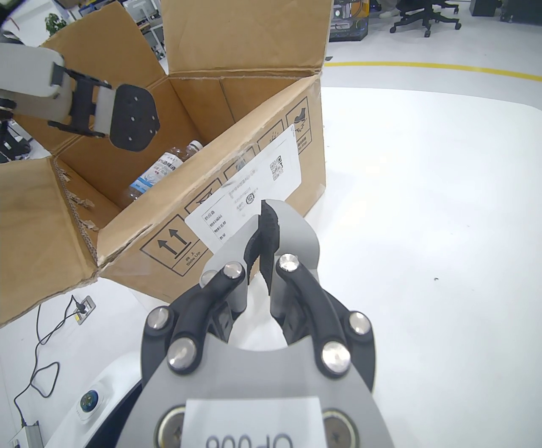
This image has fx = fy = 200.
What's the spatial distance between the surface at (160, 339) and the surface at (362, 322)? Round it. Around 7 centimetres
What's the spatial distance between the surface at (360, 12) and the white paper label located at (250, 186)? Round it. Around 299 centimetres
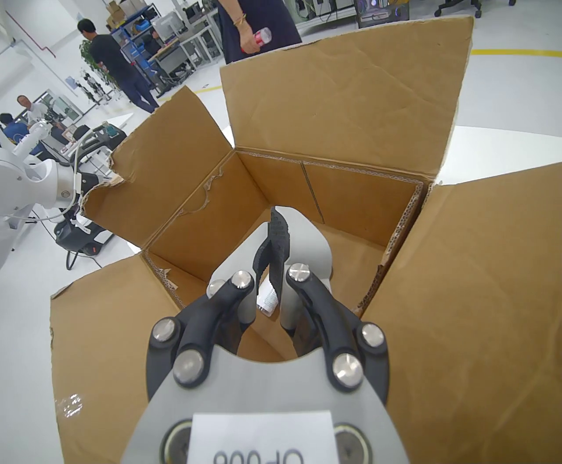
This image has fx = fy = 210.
What's the spatial distance between the surface at (183, 293) and the box located at (341, 102)? Round it. Around 28 centimetres
What's the spatial distance between the surface at (304, 429) and the surface at (203, 255)? Round it. Around 38 centimetres
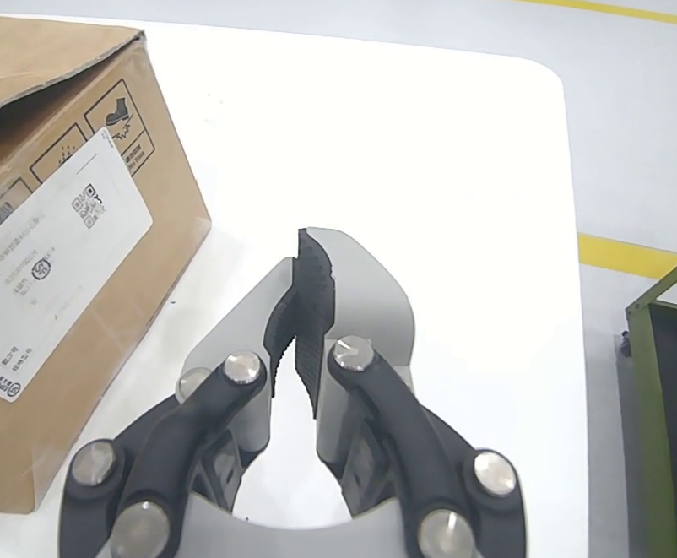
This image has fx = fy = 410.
What's the spatial distance between the surface at (609, 515) and the surface at (611, 246)? Round it. Around 65 centimetres
What's the spatial distance between the surface at (652, 200) and the surface at (401, 14)? Round it. Around 126 centimetres
